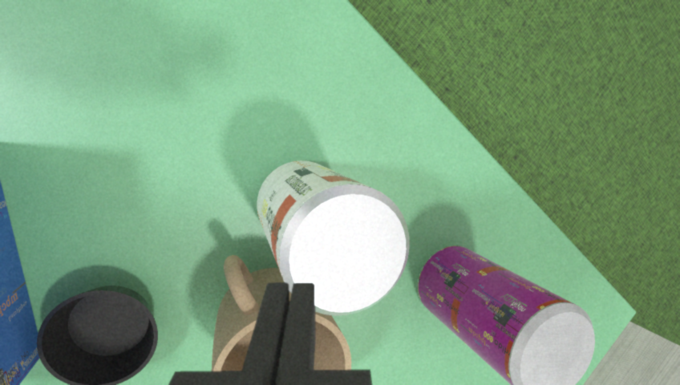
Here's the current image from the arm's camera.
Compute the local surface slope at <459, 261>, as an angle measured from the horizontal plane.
90 degrees.
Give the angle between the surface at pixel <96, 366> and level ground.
73 degrees.
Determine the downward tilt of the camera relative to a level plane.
70 degrees.
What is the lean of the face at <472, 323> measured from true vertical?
0 degrees.
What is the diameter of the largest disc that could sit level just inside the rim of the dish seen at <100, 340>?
6.3 centimeters.
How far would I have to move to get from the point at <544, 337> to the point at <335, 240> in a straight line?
15.0 centimeters.
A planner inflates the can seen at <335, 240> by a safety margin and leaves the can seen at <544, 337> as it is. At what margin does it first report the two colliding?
9.2 centimeters.
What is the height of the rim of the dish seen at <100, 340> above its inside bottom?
2.3 centimeters.
